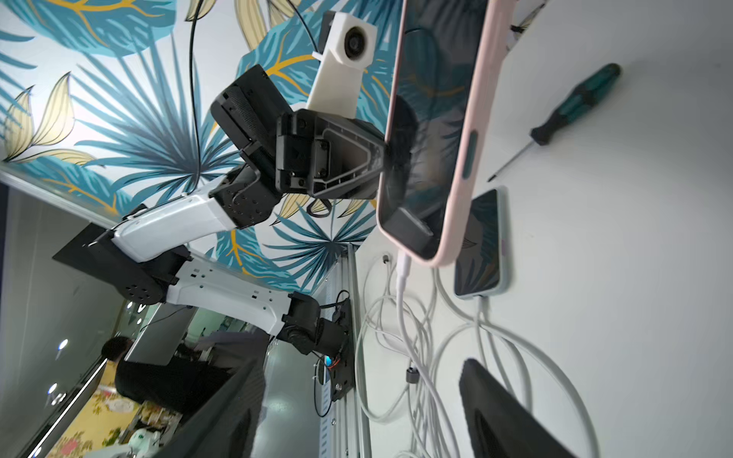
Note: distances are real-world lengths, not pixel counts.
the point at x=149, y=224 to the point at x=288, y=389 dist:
56.1cm
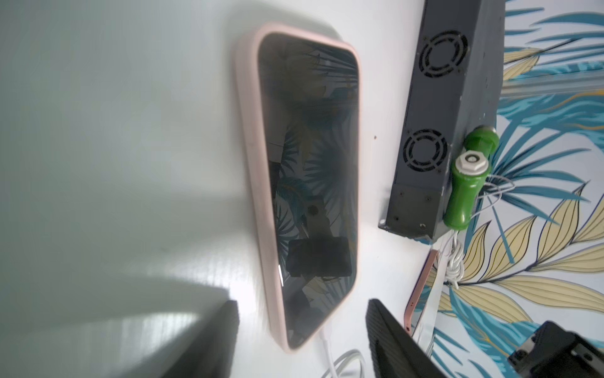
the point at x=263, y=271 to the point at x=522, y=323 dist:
82.6cm
